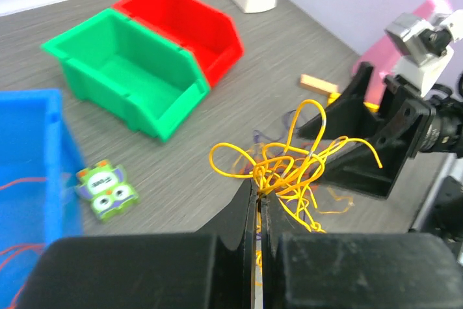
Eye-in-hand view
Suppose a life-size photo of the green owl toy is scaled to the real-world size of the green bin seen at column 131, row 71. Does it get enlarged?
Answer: Yes.
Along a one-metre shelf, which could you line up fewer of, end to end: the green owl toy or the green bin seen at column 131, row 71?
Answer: The green bin.
